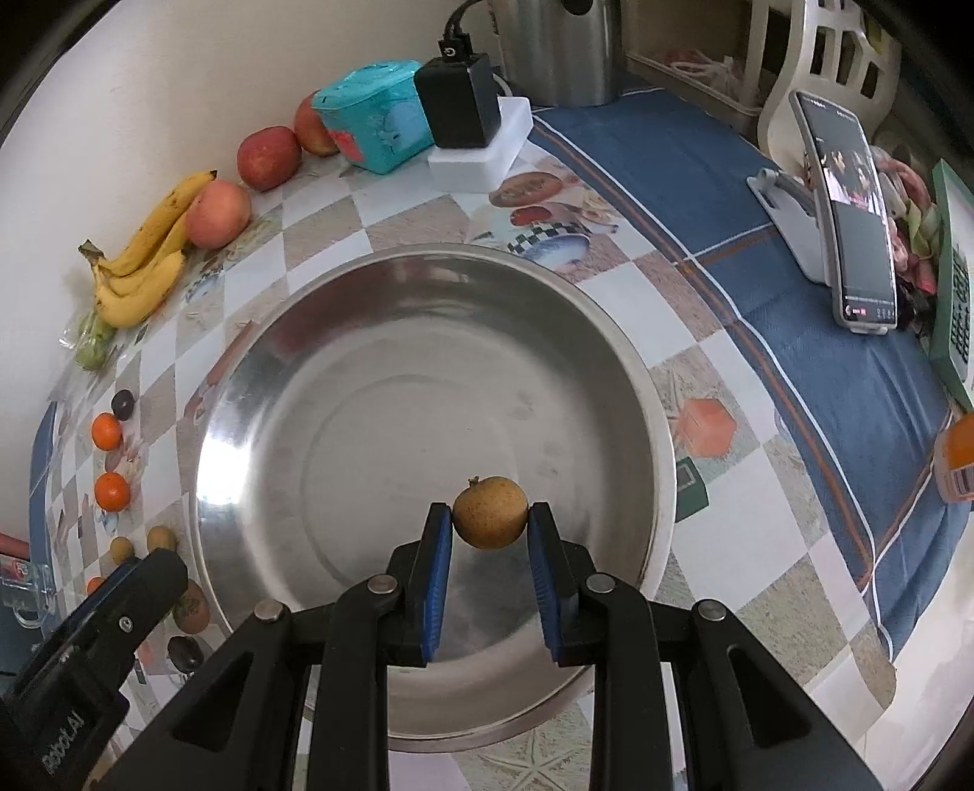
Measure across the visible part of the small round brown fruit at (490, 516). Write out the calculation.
True size: about 2.4 cm
Edge pixels: (489, 476), (491, 550)
Size in pixels = sqrt((491 - 489)^2 + (550 - 476)^2) = 74 px
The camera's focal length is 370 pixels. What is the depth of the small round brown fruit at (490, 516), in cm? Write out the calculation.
Depth = focal length * true size / size in pixels = 370 * 2.4 / 74 = 12.0 cm
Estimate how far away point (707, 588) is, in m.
0.132
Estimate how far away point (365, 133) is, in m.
0.215
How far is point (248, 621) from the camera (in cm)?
6.1
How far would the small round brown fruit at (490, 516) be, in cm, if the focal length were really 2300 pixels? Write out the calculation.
Depth = focal length * true size / size in pixels = 2300 * 2.4 / 74 = 74.6 cm
